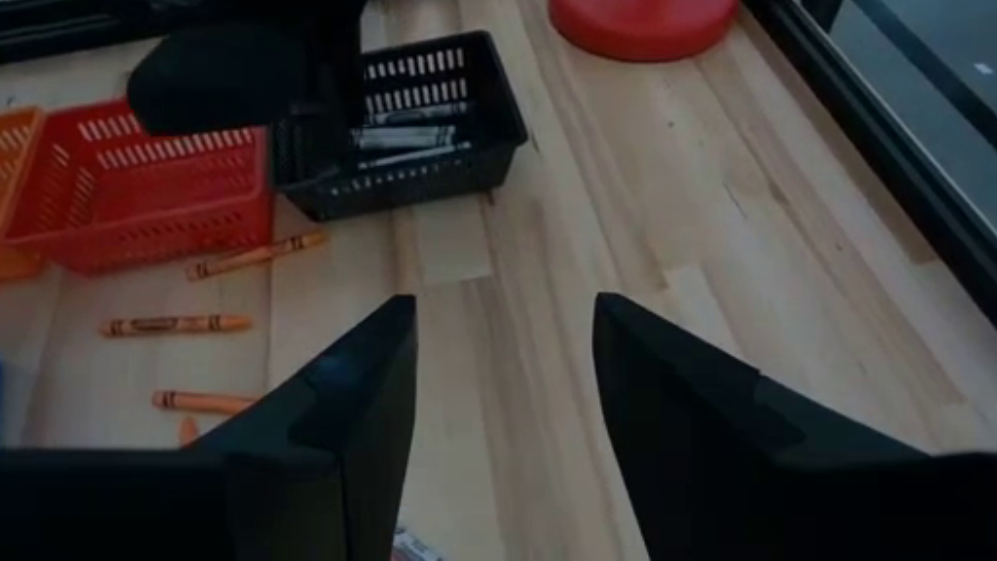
**Question:** fingertips to the black basket seen at (x=406, y=123) under 210 millimetres? Return JSON.
**Answer:** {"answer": false}

